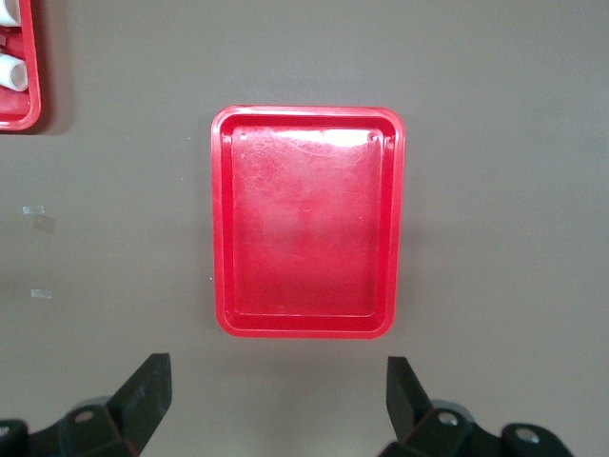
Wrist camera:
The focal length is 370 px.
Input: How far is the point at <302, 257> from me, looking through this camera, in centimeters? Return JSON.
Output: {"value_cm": 55.6}
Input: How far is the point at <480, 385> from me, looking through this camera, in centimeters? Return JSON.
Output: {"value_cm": 59.3}
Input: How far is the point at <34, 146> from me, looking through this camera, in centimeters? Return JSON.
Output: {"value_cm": 53.1}
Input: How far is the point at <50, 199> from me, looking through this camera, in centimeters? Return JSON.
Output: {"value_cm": 54.4}
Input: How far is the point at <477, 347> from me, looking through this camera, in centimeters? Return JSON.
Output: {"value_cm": 58.2}
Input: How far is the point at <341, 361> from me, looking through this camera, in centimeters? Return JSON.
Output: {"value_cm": 58.6}
